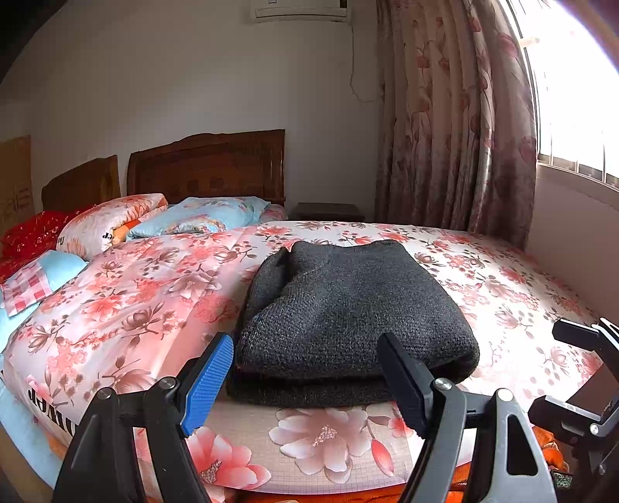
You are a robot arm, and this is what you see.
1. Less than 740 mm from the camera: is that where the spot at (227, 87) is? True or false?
False
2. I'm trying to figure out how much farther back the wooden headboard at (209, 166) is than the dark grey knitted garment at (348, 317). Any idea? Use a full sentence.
The wooden headboard at (209, 166) is farther from the camera than the dark grey knitted garment at (348, 317) by 1499 mm.
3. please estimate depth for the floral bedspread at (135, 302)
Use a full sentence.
The photo places the floral bedspread at (135, 302) at a depth of 285 mm.
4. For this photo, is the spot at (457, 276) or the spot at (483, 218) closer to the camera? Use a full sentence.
Of the spot at (483, 218) and the spot at (457, 276), the one nearer the lens is the spot at (457, 276).
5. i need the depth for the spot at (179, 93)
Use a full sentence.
The range from the camera to the spot at (179, 93) is 1449 mm.
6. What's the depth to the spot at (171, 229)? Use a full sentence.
The camera is separated from the spot at (171, 229) by 871 mm.
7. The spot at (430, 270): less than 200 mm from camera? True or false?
False
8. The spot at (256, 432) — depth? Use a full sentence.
The camera sees the spot at (256, 432) at a depth of 147 mm.
